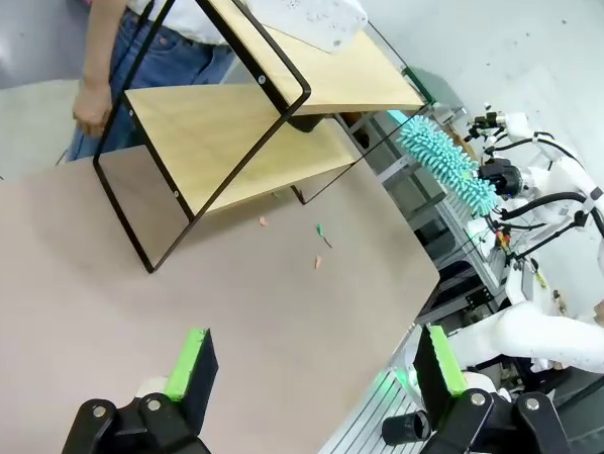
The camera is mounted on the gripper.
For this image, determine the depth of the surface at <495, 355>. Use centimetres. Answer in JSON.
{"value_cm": 81.7}
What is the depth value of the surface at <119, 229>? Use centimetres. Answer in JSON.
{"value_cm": 49.9}
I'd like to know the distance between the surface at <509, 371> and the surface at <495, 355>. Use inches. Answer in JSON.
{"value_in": 101.7}
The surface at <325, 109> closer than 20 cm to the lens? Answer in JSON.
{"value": false}
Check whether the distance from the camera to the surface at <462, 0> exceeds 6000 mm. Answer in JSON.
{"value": false}
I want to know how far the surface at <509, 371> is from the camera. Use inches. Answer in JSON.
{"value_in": 109.1}
